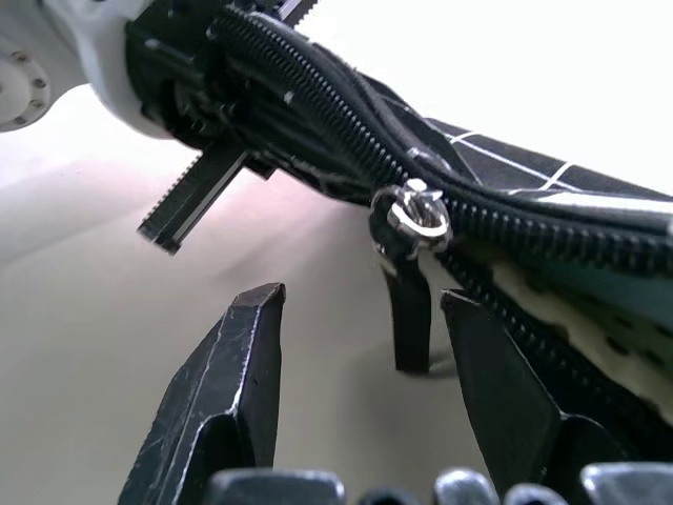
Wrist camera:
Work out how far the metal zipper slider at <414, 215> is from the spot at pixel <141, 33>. Approximately 3.2 in
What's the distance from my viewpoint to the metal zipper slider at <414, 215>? Approximately 2.7 in
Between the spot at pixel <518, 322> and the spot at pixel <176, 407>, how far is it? Approximately 2.2 in
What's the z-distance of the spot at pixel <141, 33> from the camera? Approximately 3.8 in
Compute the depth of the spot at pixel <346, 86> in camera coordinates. Approximately 3.1 in
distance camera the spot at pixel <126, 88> Approximately 4.4 in
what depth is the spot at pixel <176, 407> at Approximately 2.4 in
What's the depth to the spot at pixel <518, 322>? Approximately 2.7 in
